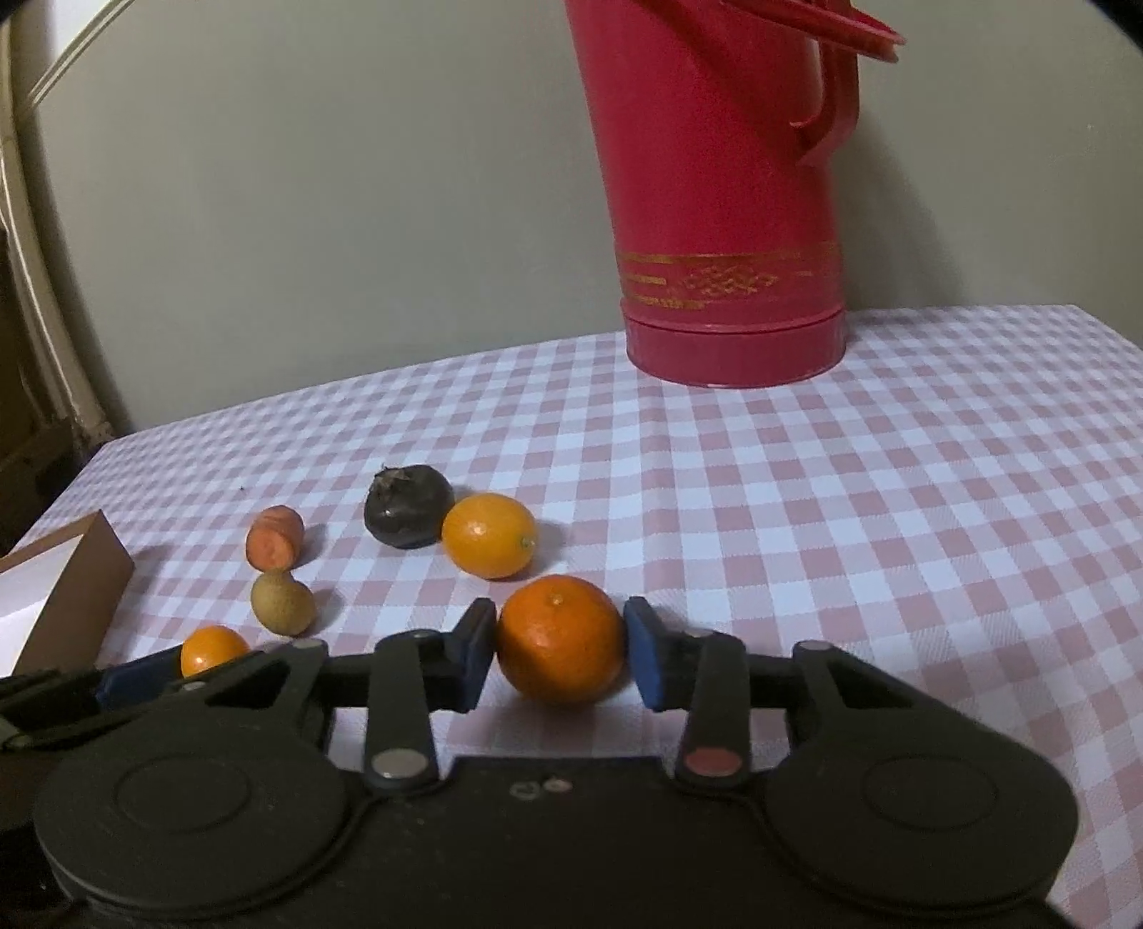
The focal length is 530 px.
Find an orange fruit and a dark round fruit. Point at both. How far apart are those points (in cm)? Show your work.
Orange fruit: pixel (557, 630), depth ~ 12.4 cm
Dark round fruit: pixel (411, 501), depth ~ 22.2 cm
Difference in the image plane ~ 6.8 cm
Depth difference = 22.2 - 12.4 = 9.8 cm
Distance = sqrt(difference in the image plane**2 + depth difference**2) = sqrt(6.8**2 + 9.8**2) = 11.9 cm
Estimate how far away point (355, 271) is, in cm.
42.8
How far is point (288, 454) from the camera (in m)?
0.34
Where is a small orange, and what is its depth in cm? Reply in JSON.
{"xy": [208, 647], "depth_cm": 15.6}
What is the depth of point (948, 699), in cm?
11.6
